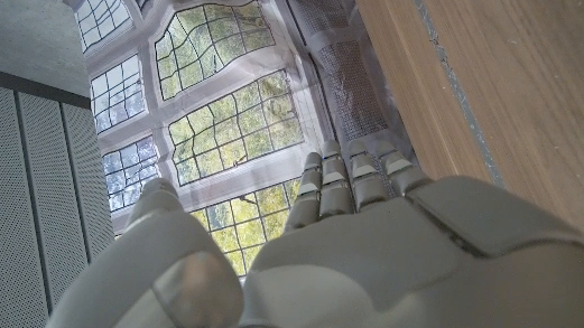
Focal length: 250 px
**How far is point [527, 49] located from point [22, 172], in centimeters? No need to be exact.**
about 169 centimeters

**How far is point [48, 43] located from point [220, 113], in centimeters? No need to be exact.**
about 113 centimeters

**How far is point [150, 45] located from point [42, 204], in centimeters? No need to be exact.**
about 100 centimeters

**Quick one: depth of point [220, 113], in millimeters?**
about 602 millimeters

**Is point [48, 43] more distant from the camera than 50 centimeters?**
yes

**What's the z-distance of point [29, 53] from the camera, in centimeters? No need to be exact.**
about 113 centimeters

